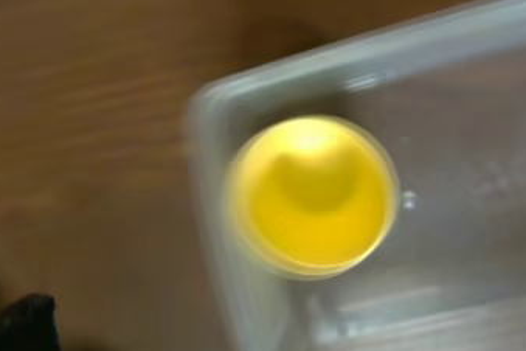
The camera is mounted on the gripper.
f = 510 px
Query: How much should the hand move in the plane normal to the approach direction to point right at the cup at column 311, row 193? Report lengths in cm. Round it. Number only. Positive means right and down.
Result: 1, 7
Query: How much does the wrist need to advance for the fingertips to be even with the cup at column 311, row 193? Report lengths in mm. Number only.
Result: 160
